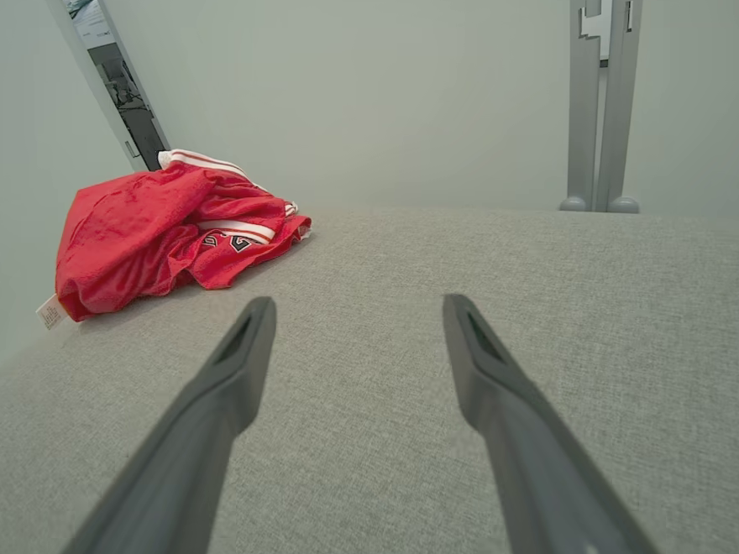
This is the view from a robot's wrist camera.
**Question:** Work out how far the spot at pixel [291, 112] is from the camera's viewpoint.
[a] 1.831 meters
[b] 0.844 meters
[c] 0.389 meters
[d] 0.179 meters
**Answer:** [b] 0.844 meters

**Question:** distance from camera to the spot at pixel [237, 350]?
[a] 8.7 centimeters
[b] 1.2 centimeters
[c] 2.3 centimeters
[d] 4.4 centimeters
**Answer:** [a] 8.7 centimeters

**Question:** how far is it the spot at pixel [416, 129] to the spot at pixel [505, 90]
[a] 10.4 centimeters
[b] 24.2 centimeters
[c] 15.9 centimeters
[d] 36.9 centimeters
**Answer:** [c] 15.9 centimeters

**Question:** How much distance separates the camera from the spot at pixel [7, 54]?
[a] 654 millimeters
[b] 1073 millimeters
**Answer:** [a] 654 millimeters

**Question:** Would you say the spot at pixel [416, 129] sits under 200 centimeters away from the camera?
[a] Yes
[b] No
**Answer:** [a] Yes

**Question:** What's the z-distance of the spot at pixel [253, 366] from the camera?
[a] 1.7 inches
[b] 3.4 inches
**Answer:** [b] 3.4 inches

